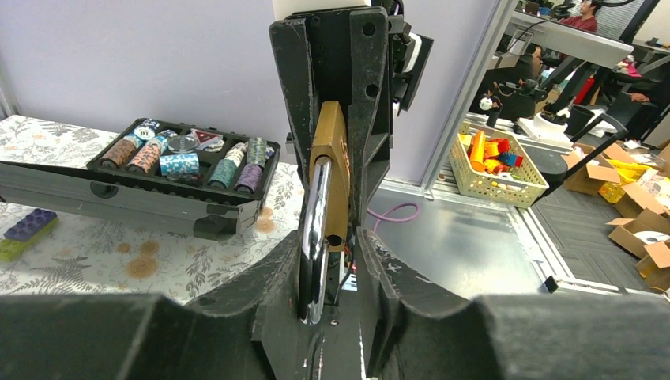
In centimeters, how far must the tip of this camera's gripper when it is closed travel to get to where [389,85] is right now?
11.5

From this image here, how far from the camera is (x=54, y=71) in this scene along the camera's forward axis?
0.75 metres

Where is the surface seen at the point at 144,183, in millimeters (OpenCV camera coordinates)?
(-349, -19, 612)

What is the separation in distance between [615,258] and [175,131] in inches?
103.41

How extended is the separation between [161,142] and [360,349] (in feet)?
1.84

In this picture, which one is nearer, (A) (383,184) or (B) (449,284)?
(B) (449,284)

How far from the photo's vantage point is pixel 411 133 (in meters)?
0.81

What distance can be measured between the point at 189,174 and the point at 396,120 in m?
0.46

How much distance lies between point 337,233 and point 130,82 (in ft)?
2.61

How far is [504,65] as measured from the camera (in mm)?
870

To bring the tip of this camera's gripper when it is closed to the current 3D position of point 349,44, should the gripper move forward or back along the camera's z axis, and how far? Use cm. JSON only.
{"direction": "forward", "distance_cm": 5.2}

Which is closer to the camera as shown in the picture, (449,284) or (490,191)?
(449,284)

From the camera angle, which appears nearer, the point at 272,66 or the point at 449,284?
the point at 449,284

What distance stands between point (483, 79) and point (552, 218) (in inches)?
66.26

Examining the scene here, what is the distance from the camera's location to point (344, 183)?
0.16 m

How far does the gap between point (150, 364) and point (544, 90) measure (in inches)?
55.59

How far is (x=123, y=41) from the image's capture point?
709 millimetres

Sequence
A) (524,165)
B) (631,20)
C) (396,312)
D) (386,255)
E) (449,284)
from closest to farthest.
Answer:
(396,312), (386,255), (449,284), (524,165), (631,20)

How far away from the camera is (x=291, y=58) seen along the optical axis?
194mm

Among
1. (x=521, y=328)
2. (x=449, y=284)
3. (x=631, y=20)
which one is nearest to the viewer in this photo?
(x=521, y=328)

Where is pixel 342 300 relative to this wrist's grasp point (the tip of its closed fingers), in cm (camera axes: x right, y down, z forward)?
(1.2, 15.7, 41.2)

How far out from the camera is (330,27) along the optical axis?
0.20 meters

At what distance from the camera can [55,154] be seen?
71.1cm

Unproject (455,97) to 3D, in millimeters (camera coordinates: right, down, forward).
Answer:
(262, -211, 747)

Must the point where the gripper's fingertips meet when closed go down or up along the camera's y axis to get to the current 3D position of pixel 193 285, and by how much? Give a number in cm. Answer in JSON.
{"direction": "down", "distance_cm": 12.6}

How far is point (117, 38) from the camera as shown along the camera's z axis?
0.70m

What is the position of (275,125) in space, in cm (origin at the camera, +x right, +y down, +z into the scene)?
(-14.8, -16.4, 81.8)
